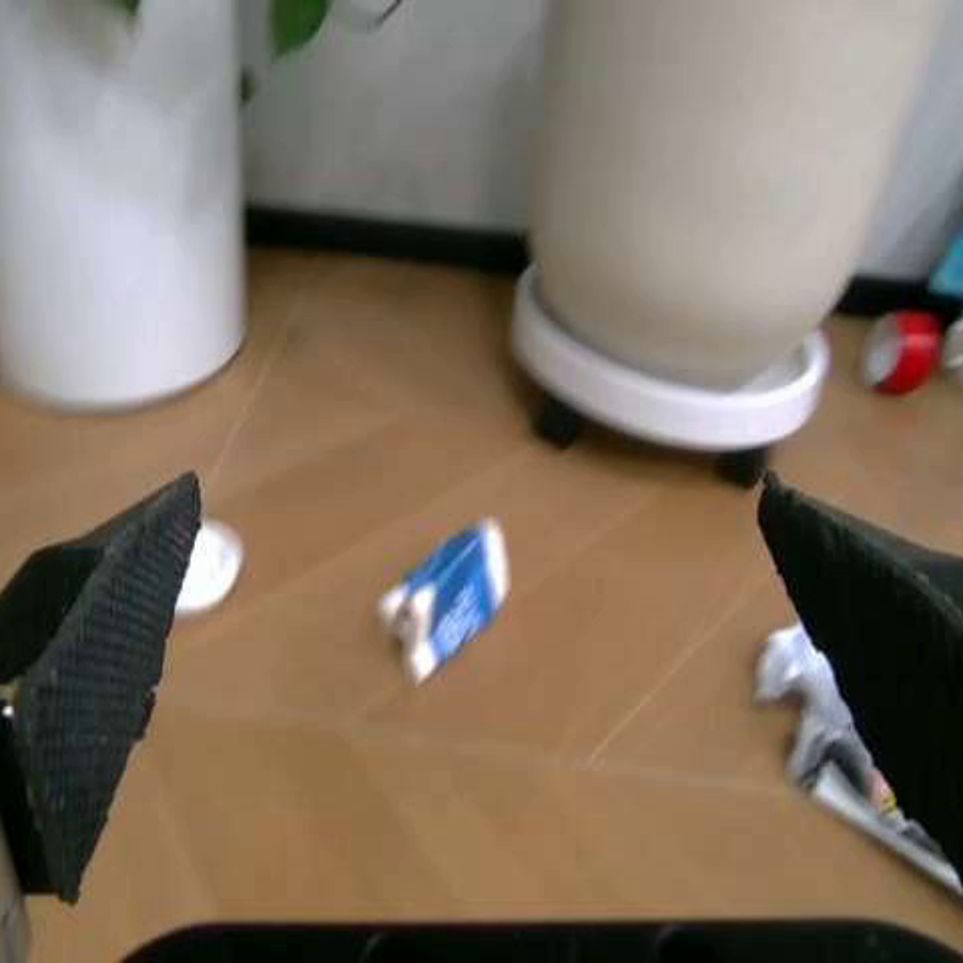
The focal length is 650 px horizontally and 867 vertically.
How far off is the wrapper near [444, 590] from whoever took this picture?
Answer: 57.3 cm.
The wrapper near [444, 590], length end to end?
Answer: 12.4 cm.
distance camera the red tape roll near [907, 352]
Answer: 92.4 cm.
